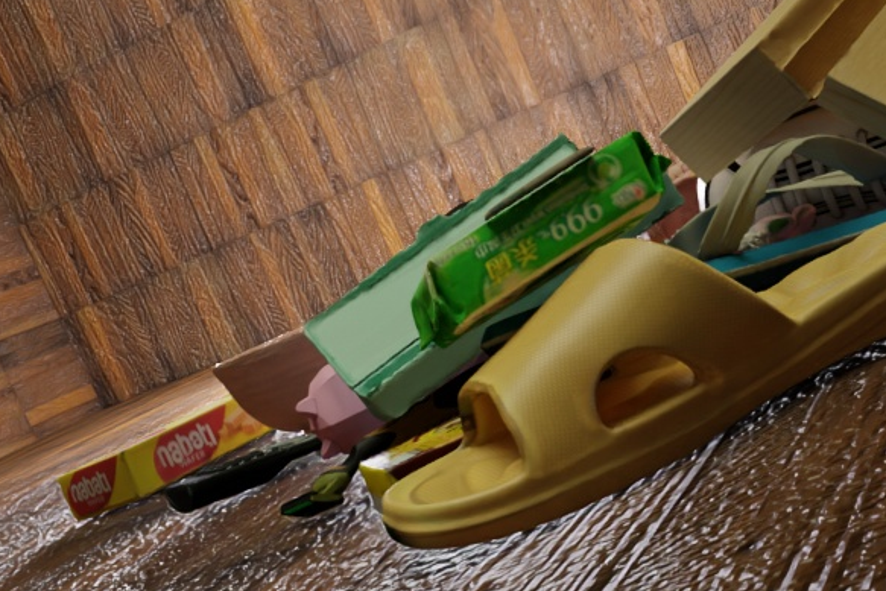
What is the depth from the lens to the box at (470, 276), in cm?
72.7
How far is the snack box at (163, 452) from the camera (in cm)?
114.8
